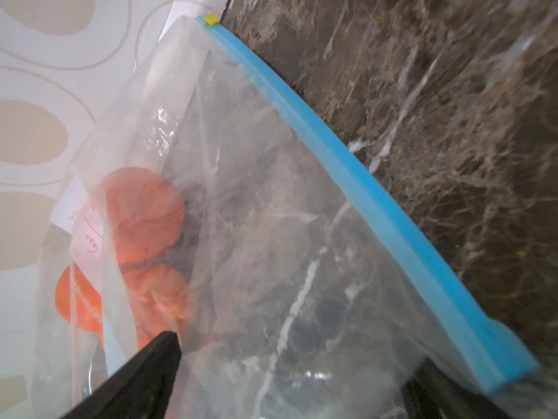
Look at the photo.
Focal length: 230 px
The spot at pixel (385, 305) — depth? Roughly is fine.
Somewhere near 11cm.
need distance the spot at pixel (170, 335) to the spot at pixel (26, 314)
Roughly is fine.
~39cm
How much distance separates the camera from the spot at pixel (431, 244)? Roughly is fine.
Looks like 10cm.
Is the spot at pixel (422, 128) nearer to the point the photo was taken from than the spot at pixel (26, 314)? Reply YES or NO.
YES
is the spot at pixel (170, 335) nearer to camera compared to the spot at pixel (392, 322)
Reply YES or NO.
YES
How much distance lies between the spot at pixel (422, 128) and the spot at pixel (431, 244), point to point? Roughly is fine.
Straight line: 5cm.
